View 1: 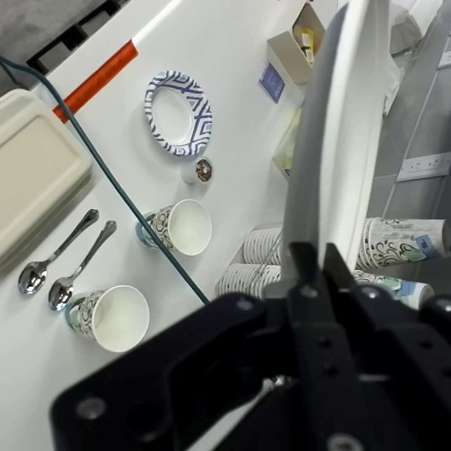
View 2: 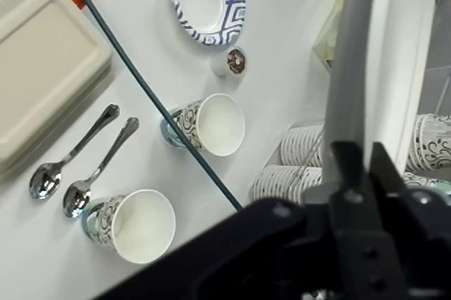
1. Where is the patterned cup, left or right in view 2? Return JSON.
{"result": "left"}
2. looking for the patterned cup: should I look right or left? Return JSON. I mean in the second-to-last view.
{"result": "left"}
